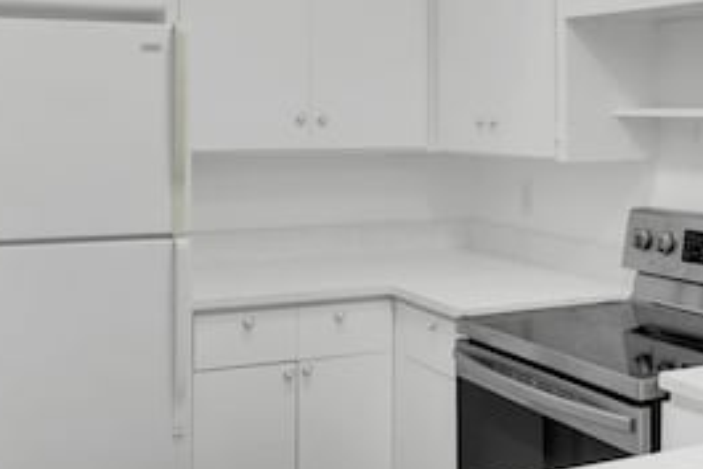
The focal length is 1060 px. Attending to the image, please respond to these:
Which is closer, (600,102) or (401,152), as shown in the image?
(600,102)

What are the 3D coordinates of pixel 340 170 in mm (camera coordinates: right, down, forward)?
(-35, -234, 3847)

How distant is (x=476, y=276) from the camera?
10.9 ft

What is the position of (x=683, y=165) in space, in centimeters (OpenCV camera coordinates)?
(93, -19, 292)

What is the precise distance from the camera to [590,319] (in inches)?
108

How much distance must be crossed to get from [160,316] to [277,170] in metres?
1.20

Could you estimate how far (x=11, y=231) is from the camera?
250 centimetres

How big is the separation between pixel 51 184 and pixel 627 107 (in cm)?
158

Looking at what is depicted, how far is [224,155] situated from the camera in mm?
3660

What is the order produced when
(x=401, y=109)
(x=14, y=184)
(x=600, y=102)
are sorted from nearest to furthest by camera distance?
(x=14, y=184) < (x=600, y=102) < (x=401, y=109)

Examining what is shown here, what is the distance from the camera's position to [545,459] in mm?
2429

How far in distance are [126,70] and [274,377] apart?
997 millimetres

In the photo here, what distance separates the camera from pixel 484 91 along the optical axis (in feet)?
10.8

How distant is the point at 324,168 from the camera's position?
382cm

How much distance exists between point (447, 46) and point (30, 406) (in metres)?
1.75

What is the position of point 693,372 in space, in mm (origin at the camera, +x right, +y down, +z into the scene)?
(666, 267, 2052)

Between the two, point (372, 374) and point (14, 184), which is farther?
point (372, 374)

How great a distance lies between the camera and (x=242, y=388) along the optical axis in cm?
303

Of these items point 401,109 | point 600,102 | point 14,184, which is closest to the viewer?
point 14,184

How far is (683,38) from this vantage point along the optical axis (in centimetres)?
291

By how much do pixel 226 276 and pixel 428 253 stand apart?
86 cm

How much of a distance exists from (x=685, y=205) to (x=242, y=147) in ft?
4.51
